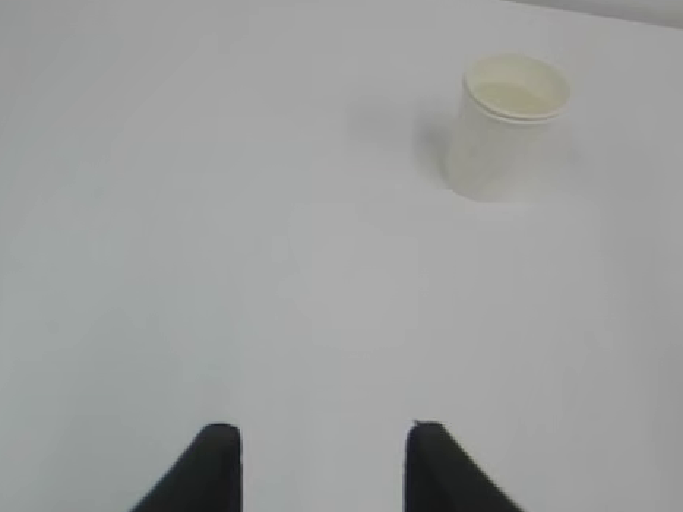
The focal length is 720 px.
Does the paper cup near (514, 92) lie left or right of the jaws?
right
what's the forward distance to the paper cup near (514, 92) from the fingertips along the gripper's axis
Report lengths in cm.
41.6 centimetres
